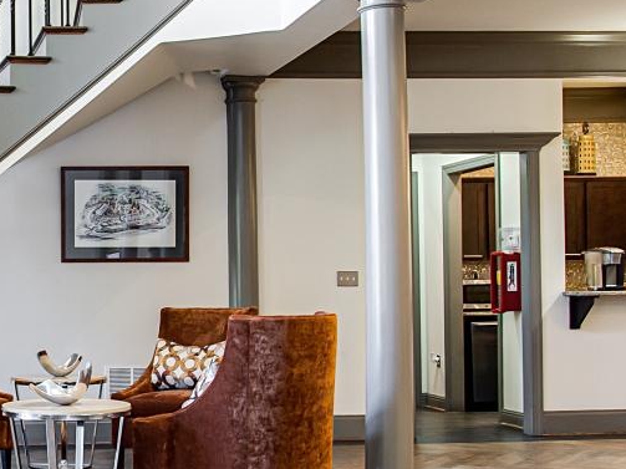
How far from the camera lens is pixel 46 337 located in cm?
892

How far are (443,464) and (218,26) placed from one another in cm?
295

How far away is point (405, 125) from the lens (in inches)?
257

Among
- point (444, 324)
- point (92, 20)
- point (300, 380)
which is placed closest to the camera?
point (300, 380)

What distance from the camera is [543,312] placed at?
9715mm

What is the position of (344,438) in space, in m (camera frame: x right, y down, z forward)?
(0.18, 1.31, 9.39)

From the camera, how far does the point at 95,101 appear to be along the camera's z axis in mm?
7456

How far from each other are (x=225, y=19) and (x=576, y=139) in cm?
598

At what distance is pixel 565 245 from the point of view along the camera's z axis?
35.5 ft

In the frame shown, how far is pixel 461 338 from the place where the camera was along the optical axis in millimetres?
11218

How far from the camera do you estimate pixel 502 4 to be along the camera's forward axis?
866 cm

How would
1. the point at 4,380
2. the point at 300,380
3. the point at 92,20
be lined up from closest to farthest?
the point at 300,380 → the point at 92,20 → the point at 4,380

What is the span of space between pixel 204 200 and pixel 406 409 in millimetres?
2993

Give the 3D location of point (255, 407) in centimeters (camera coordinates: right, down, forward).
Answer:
(-24, 71, 591)

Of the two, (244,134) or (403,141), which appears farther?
(244,134)

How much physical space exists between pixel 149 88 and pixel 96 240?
3.40 ft

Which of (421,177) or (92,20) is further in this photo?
(421,177)

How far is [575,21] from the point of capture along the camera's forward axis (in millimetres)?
9384

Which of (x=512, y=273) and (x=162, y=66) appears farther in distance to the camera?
(x=512, y=273)

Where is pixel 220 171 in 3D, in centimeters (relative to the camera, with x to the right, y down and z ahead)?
(-60, -41, 919)

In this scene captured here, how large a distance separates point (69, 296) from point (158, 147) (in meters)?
1.12

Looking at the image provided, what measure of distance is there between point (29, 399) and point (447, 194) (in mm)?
5555

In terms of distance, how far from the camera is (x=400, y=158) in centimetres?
651
